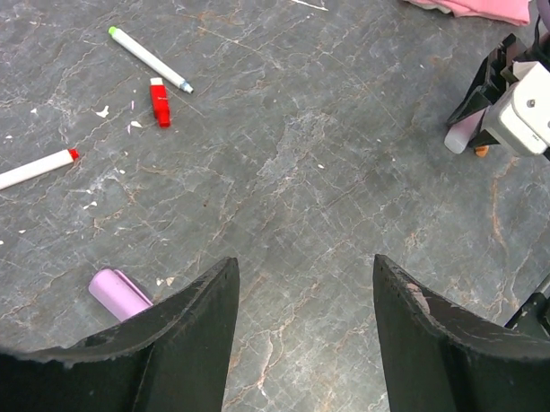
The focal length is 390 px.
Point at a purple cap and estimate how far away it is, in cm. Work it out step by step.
Position in the image: (119, 293)
Edge pixels: (106, 307), (132, 281)
Span in the image = √((132 - 106)² + (307 - 281)²) = 37 px
Real span ≈ 2.3 cm
Distance from the camera = focal length · real span / span in the image = 390 · 2.3 / 37 = 24.2 cm
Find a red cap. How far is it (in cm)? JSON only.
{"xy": [74, 154], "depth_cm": 28.0}
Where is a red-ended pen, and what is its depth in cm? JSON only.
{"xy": [9, 177], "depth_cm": 26.1}
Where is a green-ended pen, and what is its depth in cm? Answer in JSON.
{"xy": [150, 59], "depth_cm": 32.1}
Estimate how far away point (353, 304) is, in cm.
32.6
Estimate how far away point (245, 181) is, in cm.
32.6
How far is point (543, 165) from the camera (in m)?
0.46
